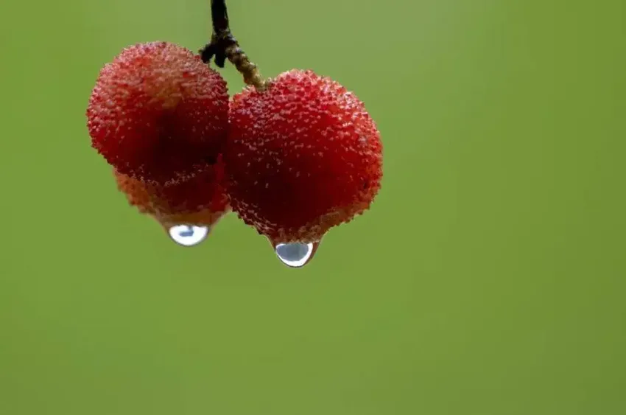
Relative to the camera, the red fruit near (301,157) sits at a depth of 12.9 cm.
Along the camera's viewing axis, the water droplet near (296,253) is 14.2 cm out.
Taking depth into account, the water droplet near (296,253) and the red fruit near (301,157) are 1.7 cm apart.
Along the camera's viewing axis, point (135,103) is 12.8 cm out.
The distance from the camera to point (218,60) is 13.2 cm.
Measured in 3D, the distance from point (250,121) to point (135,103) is 1.2 cm.
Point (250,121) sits 13.1 cm from the camera.
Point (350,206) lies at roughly 13.3 cm from the camera.
